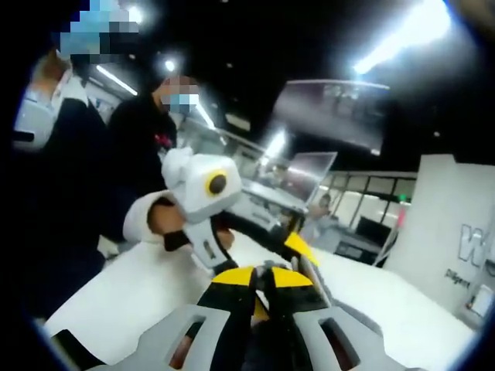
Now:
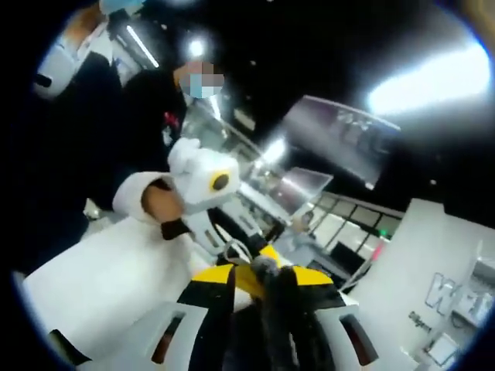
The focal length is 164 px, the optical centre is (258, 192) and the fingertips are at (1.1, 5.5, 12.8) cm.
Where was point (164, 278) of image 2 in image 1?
[184, 298]
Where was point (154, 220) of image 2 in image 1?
[162, 238]
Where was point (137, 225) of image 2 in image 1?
[149, 248]
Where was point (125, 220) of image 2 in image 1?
[137, 246]
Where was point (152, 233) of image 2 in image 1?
[163, 252]
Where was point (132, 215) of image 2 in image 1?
[143, 239]
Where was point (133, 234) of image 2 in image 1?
[148, 258]
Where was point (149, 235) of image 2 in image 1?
[162, 255]
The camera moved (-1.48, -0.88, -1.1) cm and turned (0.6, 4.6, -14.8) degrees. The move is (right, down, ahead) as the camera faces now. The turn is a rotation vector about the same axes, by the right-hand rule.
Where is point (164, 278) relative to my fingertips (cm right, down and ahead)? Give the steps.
Match in image 1: (184, 298)
Lens distortion: too large to triangulate
Depth by eye: about 15.4 cm
Right of the camera: about -11.3 cm
Down from the camera: about 10.5 cm
Offset = (right, down, depth) - fingertips = (-11.3, 10.5, 15.4) - (1.1, 5.5, 12.8) = (-12.4, 5.0, 2.6) cm
Between the fingers? no
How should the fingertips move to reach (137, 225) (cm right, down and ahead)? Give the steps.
Match in image 1: (149, 248)
Lens distortion: large, but it mostly cancels out here
Corrected for the turn = (149, 248) rotated by (-0.6, -4.6, 14.8) degrees = (117, 220)
Disparity in x = 117 - 137 = -20 px
Pixels from centre = 117 - 258 = -141 px
Depth = (focal length * move right - pixels from centre * move ahead) / disparity = (164 * (-1.48) - (-141) * (-1.1)) / (-20) = (-242.72 - 155.1) / (-20) = -397.82 / (-20) = 19.9 cm
Right of the camera: about -18.7 cm
Down from the camera: about 5.1 cm
Offset = (right, down, depth) - fingertips = (-18.7, 5.1, 19.9) - (1.1, 5.5, 12.8) = (-19.8, -0.4, 7.1) cm
Between the fingers? no
